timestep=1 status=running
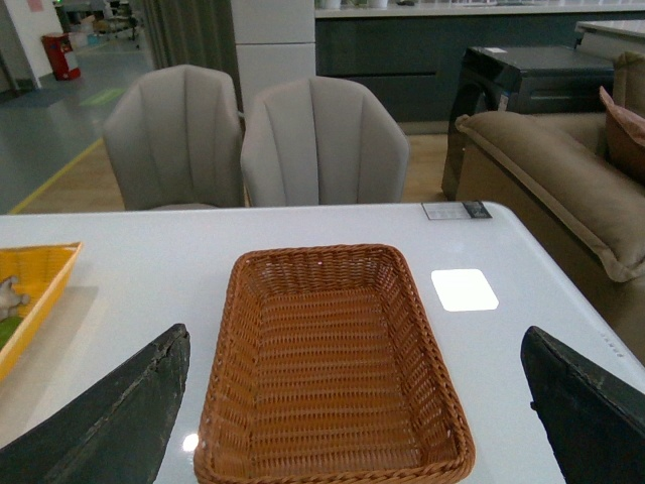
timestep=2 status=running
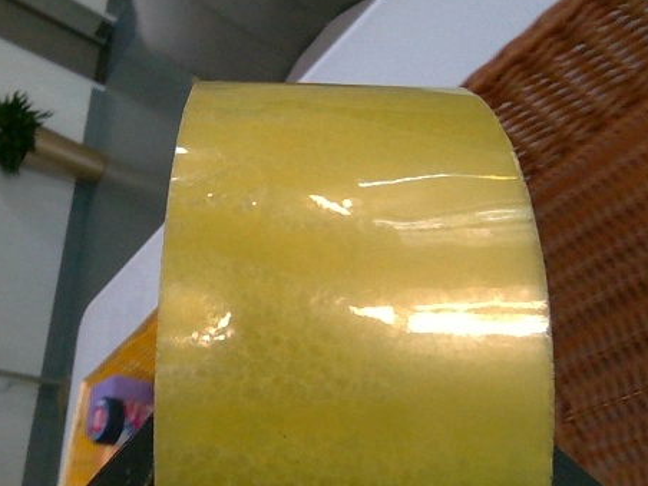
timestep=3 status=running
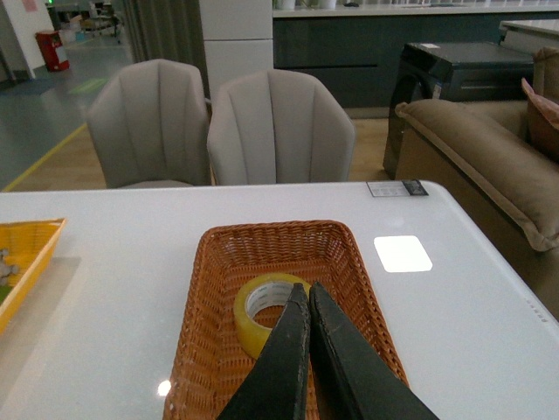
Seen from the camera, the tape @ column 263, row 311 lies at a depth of fifty centimetres.
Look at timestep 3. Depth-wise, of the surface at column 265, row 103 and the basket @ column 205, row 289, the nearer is the basket @ column 205, row 289.
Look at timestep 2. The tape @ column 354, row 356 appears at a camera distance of seven centimetres.
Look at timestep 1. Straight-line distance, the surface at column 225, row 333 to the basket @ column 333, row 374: fourteen centimetres.
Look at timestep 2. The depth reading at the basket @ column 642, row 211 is twenty-nine centimetres.
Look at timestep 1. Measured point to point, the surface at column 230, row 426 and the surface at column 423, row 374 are twenty-one centimetres apart.
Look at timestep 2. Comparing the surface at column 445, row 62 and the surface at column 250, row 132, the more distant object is the surface at column 445, row 62.
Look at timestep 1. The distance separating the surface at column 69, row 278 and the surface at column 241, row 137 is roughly seventy-four centimetres.
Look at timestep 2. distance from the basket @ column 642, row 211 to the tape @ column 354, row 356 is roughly twenty-seven centimetres
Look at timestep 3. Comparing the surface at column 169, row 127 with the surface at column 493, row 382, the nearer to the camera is the surface at column 493, row 382.
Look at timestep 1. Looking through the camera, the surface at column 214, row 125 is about one hundred thirty centimetres away.
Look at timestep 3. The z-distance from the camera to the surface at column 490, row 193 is one hundred six centimetres.
